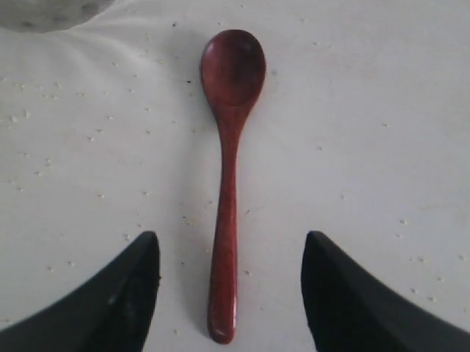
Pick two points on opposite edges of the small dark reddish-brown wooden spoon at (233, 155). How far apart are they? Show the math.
Actual size ≈ 18.2 cm
Opposite edges: (233, 30), (233, 336)
Size in pixels = 336 - 30 = 306 px
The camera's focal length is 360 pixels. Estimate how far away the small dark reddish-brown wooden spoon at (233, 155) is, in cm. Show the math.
Distance = focal length * actual size / size in pixels = 360 * 18.2 / 306 = 21.4 cm
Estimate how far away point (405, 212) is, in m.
0.213
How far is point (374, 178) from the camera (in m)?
0.220
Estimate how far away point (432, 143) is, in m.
0.227
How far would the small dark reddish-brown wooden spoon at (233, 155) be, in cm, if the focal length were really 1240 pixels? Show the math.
Distance = focal length * actual size / size in pixels = 1240 * 18.2 / 306 = 73.8 cm
